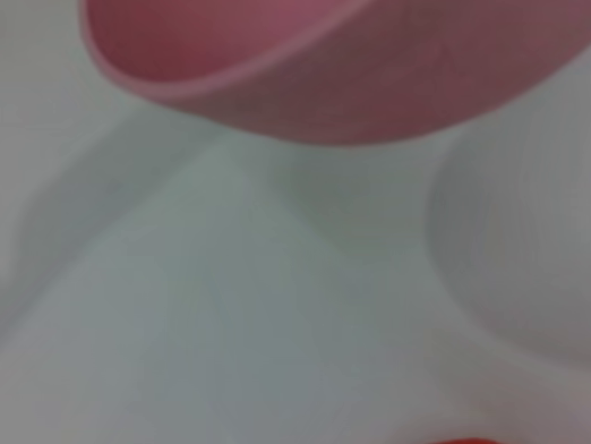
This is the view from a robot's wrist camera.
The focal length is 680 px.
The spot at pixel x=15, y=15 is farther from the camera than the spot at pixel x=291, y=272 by 21.8 cm.
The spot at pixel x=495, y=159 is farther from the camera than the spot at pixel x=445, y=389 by 5.5 cm.
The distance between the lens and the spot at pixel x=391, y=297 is 26.5 cm.
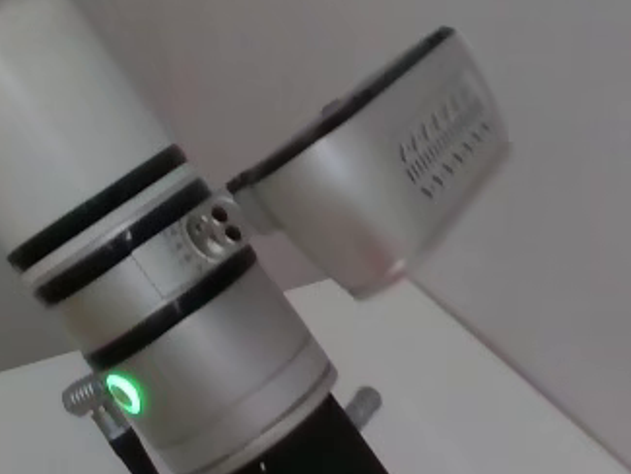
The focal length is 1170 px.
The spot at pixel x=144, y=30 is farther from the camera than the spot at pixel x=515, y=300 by 40.7 cm.
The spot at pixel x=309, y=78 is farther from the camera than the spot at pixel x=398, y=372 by 12.1 cm.
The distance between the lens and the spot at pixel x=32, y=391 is 79.5 cm.
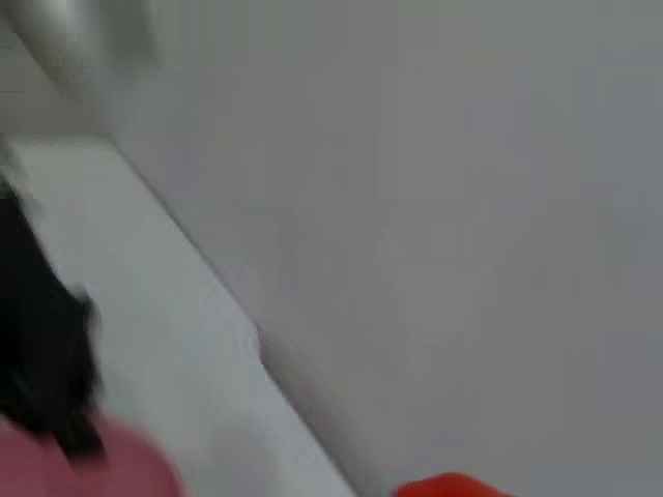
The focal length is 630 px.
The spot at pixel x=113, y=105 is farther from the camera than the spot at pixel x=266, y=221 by 17.4 cm.
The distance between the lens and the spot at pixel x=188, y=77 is 65.1 cm.
